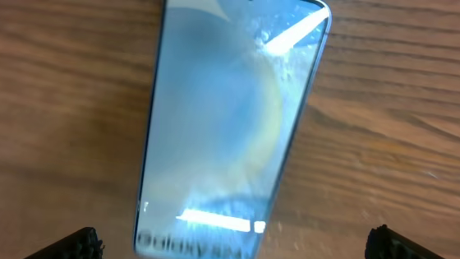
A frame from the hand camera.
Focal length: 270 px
### how far to strafe and how far to raise or lower to aim at the phone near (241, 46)
right 0.3 inches / up 2.4 inches

### what's the forward distance to the phone from the fingertips along the gripper's pointing direction
~2.4 inches

